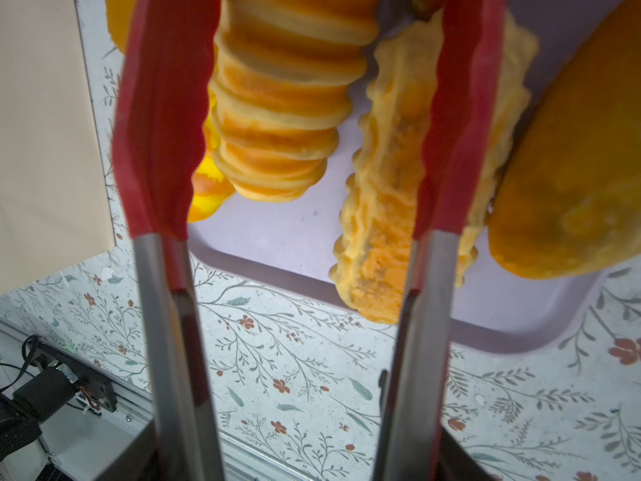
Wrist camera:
(1) Where in the image can you see a ridged roll?
Solution: (x=279, y=104)
